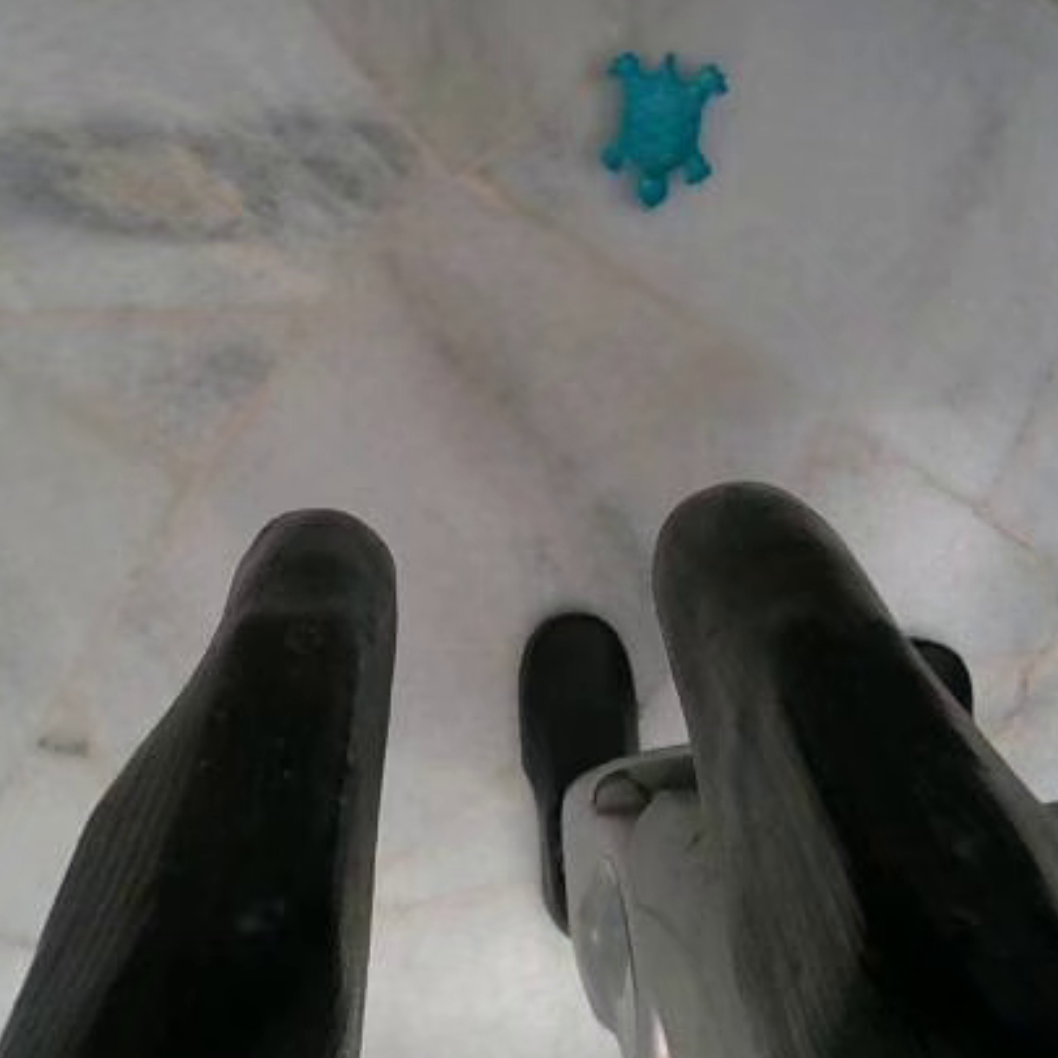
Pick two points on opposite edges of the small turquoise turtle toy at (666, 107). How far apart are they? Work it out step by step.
True size ≈ 9.0 cm
Edges: (658, 205), (671, 54)
Size in pixels = √((671 − 658)² + (205 − 54)²) = 152 px
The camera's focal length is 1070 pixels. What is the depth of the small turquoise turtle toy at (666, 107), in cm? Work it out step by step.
Distance = focal length × true size ÷ size in pixels = 1070 × 9.0 ÷ 152 = 63.4 cm
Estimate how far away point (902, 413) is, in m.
0.641
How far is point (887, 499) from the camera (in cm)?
64.0
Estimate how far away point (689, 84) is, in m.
0.636
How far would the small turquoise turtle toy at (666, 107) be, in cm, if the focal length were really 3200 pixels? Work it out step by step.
Distance = focal length × true size ÷ size in pixels = 3200 × 9.0 ÷ 152 = 189.5 cm
